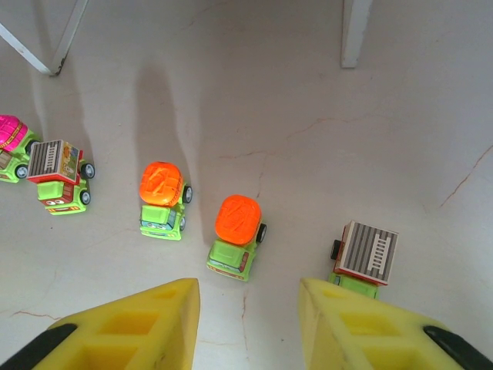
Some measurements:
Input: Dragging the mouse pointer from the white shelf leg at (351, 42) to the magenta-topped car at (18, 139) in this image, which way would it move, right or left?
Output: left
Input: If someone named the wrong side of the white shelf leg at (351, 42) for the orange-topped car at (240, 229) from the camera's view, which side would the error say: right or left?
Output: right
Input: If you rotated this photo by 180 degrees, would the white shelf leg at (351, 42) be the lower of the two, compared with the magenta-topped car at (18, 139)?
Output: yes
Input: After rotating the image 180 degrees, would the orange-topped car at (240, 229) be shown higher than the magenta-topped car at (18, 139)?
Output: yes
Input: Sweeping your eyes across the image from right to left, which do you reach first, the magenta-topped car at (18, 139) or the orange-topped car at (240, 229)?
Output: the orange-topped car
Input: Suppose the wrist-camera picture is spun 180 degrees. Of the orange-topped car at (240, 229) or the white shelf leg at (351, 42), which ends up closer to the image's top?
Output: the orange-topped car
